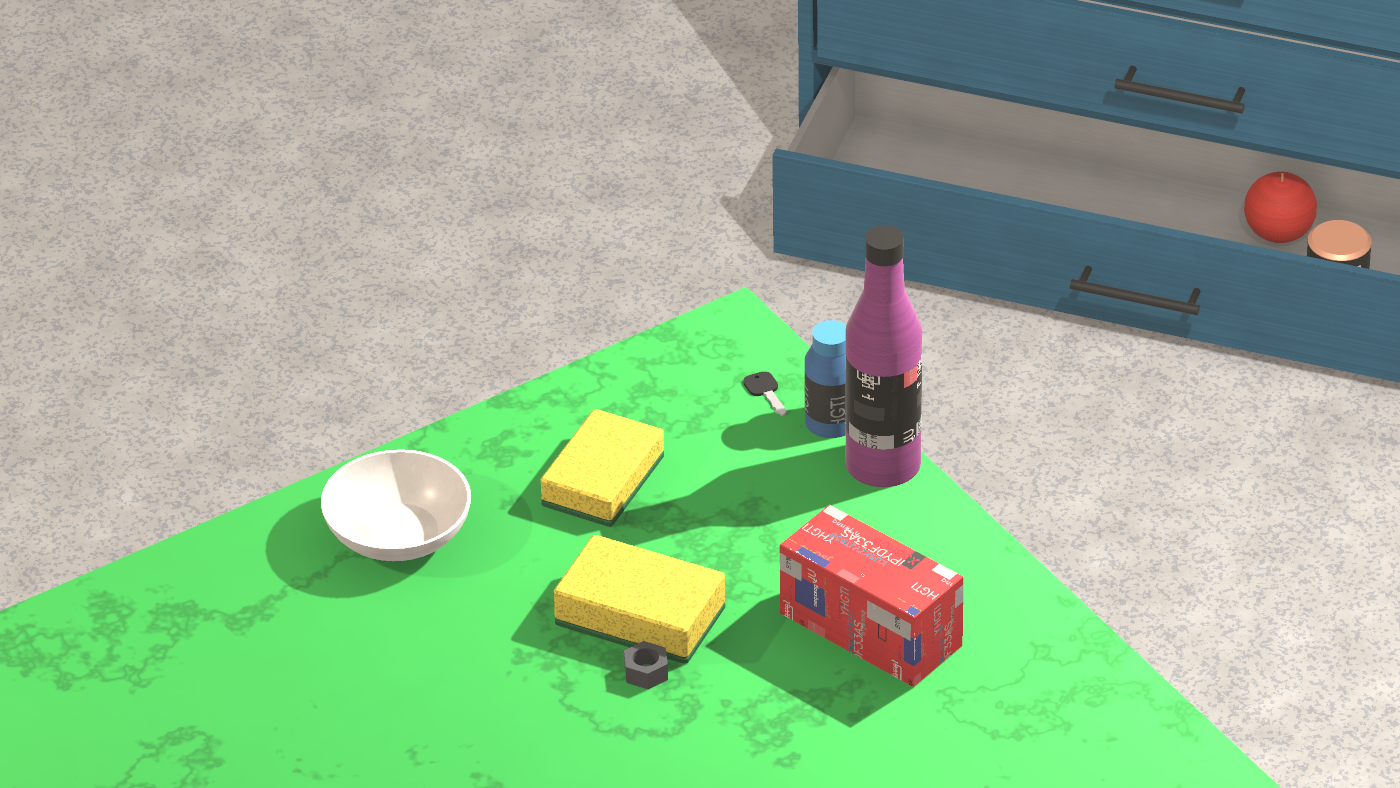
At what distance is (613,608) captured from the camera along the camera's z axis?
467.9 cm

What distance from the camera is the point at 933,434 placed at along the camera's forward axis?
20.719 ft

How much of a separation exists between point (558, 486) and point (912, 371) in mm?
294

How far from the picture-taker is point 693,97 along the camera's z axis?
6757mm

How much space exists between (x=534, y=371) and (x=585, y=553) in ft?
5.53

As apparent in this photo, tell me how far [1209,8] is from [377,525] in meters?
1.77

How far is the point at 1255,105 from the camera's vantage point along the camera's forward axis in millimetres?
6366

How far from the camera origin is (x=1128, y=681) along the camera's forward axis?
15.286ft

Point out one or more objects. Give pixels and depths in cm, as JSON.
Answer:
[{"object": "nut", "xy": [644, 657], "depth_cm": 467.7}, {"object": "bottle", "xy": [883, 370], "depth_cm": 475.6}]

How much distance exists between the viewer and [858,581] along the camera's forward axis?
4.64 meters

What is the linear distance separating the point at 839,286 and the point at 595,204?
0.984 feet

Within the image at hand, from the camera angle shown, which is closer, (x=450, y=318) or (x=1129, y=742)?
(x=1129, y=742)

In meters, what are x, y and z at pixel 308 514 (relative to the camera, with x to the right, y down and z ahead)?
(-0.310, 0.095, 4.821)

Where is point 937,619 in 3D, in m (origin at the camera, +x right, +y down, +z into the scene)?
(0.181, 0.172, 4.641)

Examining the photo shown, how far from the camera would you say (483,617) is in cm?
472.6

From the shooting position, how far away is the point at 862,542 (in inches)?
184.09
